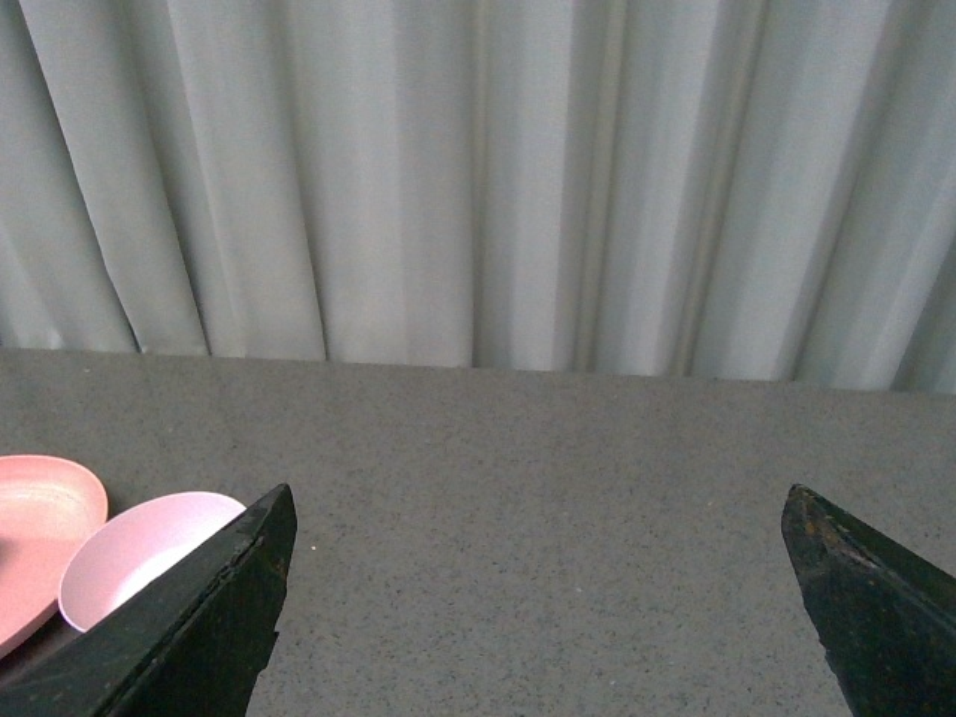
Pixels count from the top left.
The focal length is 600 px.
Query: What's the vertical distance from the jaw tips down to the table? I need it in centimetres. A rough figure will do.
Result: The drop is 29 centimetres.
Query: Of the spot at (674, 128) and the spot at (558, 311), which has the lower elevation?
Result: It's the spot at (558, 311).
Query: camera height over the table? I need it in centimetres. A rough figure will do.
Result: The camera is at 36 centimetres.
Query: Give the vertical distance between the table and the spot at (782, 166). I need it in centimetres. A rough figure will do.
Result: It's 24 centimetres up.
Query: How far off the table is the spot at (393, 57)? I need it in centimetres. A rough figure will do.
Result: It's 33 centimetres up.
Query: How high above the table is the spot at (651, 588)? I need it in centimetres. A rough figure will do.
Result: It's 0 centimetres up.
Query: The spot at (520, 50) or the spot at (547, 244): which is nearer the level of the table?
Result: The spot at (547, 244) is lower.
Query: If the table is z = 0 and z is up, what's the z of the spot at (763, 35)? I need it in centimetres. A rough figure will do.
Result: Its height is 35 centimetres.
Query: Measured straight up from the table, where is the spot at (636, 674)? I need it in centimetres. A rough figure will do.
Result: Its height is 0 centimetres.
